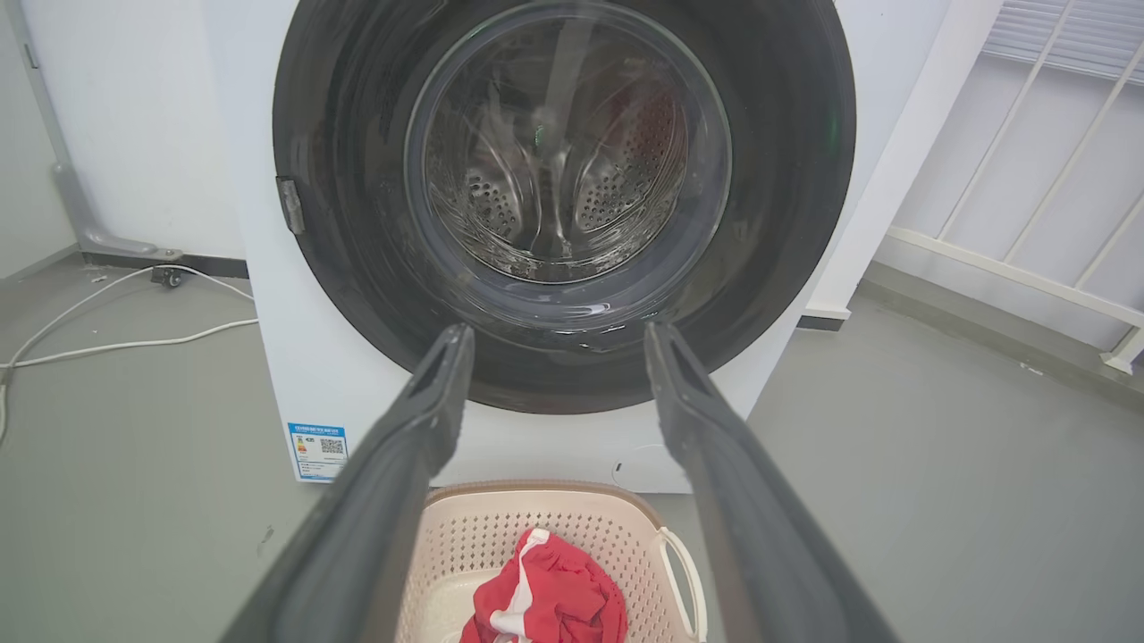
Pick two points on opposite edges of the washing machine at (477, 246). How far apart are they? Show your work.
Real size ≈ 55.5 cm
Opposite edges: (246, 246), (827, 246)
Apparent size = 827 − 246 = 581 px
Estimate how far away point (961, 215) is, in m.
1.439
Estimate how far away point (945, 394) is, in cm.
109.5
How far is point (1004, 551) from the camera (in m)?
0.709
